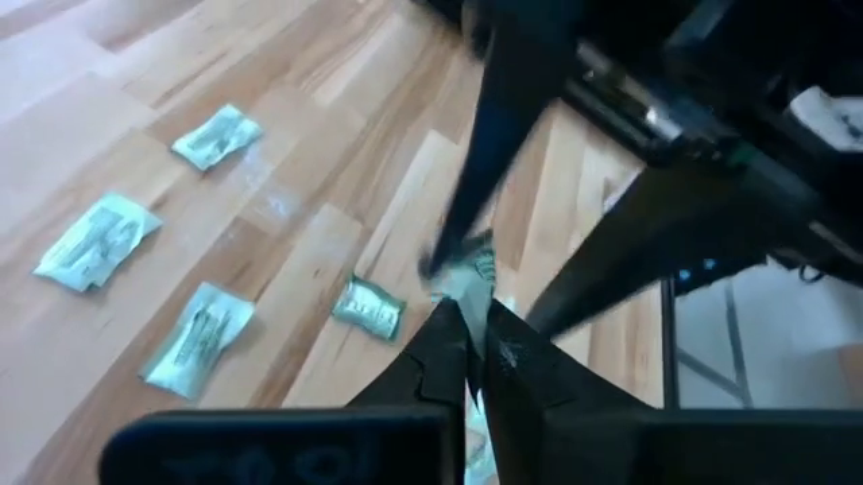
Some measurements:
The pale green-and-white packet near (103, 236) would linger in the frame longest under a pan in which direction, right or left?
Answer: left
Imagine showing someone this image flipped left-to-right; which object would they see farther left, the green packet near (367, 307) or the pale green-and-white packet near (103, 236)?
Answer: the green packet
